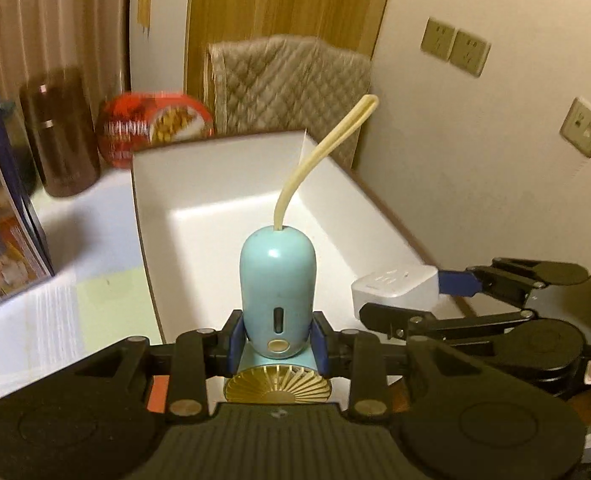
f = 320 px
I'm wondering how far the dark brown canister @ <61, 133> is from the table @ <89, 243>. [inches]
approximately 6.7 inches

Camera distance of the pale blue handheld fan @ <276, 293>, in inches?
approximately 4.5 inches

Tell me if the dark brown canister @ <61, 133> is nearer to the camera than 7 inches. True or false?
false

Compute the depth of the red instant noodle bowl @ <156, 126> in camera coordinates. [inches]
approximately 17.5 inches

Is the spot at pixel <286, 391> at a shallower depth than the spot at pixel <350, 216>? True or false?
true

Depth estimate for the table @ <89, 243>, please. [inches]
approximately 14.2 inches

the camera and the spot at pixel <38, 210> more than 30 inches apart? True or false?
false

